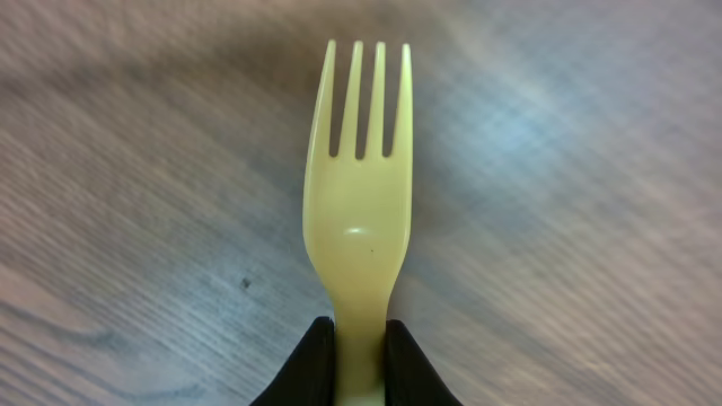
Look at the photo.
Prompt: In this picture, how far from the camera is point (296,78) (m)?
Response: ~0.113 metres

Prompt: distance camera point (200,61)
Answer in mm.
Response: ~113 millimetres

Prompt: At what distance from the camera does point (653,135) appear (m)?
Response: ~0.113 metres

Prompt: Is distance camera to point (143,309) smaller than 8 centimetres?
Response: nope

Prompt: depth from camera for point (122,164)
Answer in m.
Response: ~0.121 metres

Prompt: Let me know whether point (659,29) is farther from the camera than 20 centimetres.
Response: nope

